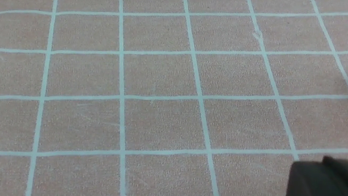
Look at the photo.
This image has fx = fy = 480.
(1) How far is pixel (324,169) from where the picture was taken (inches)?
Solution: 4.4 inches
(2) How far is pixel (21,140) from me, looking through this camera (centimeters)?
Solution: 26.1 centimeters
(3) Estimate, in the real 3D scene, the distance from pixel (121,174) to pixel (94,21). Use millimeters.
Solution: 124 millimeters
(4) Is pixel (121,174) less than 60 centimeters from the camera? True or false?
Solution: true
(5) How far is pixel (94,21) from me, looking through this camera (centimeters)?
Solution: 33.1 centimeters
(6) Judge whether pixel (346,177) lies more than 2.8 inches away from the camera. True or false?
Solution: true
